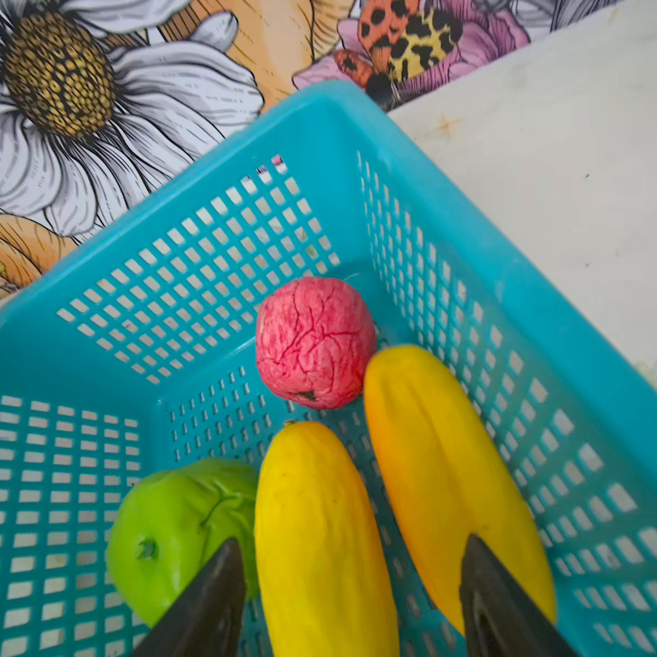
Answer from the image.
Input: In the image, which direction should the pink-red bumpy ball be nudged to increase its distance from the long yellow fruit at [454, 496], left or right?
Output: left
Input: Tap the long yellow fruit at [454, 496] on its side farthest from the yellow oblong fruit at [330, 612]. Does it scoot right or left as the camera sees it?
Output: left
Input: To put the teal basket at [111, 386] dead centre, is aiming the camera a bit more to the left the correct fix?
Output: yes
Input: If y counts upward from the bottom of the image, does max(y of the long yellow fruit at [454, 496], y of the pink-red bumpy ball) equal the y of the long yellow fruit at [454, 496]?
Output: no
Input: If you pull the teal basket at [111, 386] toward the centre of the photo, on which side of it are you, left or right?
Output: right
